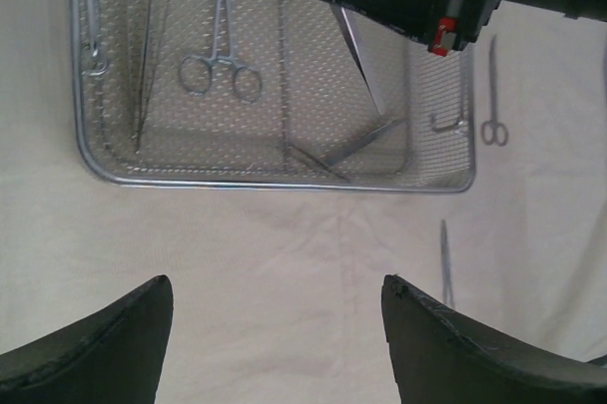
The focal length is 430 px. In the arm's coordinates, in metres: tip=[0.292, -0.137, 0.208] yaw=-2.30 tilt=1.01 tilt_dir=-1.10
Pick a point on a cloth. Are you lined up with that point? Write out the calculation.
Cloth: pixel (6, 243)
Going straight down, the gripper lands at: (146, 264)
Offset right in the image ≈ -0.089 m
Offset up in the image ≈ 0.016 m
Image right, in the arm's axes = (cos(yaw), sin(yaw)) = (cos(-2.30), sin(-2.30)) = (-0.666, -0.746)
Image up, in the arm's axes = (-sin(yaw), cos(yaw)) = (0.746, -0.666)
Move = offset right × image right + offset up × image up = -0.089 × (-0.666, -0.746) + 0.016 × (0.746, -0.666) = (0.071, 0.056) m
Goal = tip + move = (0.292, -0.137) + (0.071, 0.056) = (0.363, -0.081) m
Length of the move = √(0.071² + 0.056²) = 0.090 m
Lined up (within 0.02 m)? 0.090 ≥ 0.02, so no
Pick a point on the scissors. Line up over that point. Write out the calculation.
Scissors: pixel (215, 59)
Going straight down, the gripper lands at: (146, 264)
Offset right in the image ≈ 0.052 m
Offset up in the image ≈ 0.164 m
Image right, in the arm's axes = (cos(yaw), sin(yaw)) = (cos(-2.30), sin(-2.30)) = (-0.666, -0.746)
Image up, in the arm's axes = (-sin(yaw), cos(yaw)) = (0.746, -0.666)
Move = offset right × image right + offset up × image up = 0.052 × (-0.666, -0.746) + 0.164 × (0.746, -0.666) = (0.088, -0.148) m
Goal = tip + move = (0.292, -0.137) + (0.088, -0.148) = (0.380, -0.285) m
Length of the move = √(0.088² + (-0.148)²) = 0.172 m
Already lined up (within 0.02 m)? 0.172 ≥ 0.02, so no
